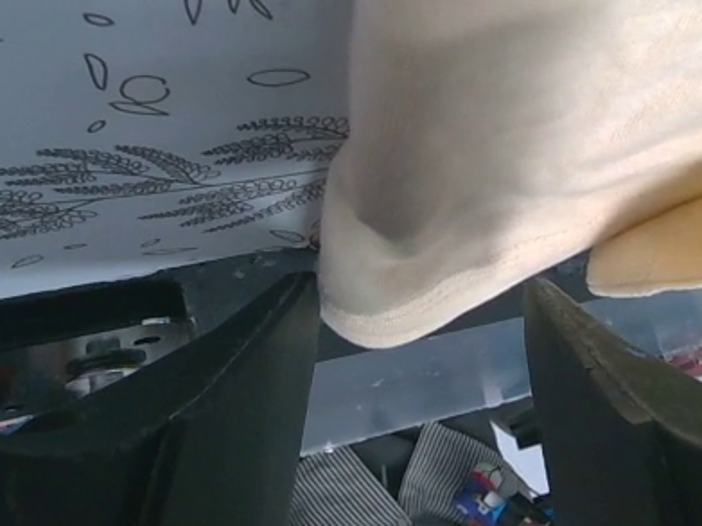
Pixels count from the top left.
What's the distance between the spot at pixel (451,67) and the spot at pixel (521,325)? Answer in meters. 0.237 meters
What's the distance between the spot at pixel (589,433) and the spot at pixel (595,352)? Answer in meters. 0.012 meters
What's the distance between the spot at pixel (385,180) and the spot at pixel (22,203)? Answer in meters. 0.054 meters
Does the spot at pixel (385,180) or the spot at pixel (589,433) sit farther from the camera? The spot at pixel (385,180)
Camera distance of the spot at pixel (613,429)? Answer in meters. 0.079 meters
